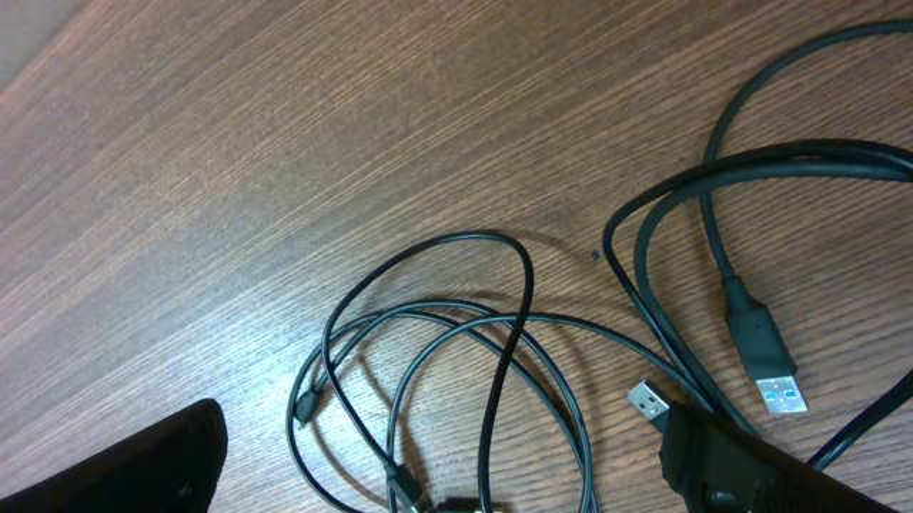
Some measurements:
In the real world, how long is the plug @ [765, 356] in inches? A rough figure will do. Return JSON. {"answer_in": 2}
